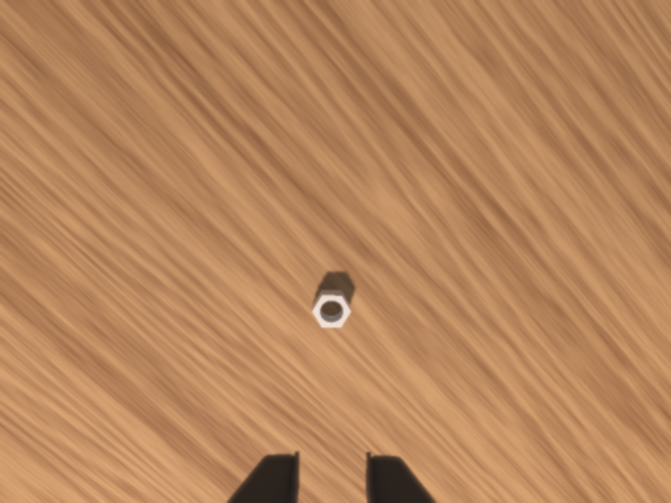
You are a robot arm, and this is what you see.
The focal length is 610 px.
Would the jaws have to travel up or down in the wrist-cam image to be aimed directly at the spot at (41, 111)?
Up
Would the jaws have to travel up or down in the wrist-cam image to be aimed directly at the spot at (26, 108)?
Up
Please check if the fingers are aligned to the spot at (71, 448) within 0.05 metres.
Nope
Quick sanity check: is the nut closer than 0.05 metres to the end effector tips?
Nope
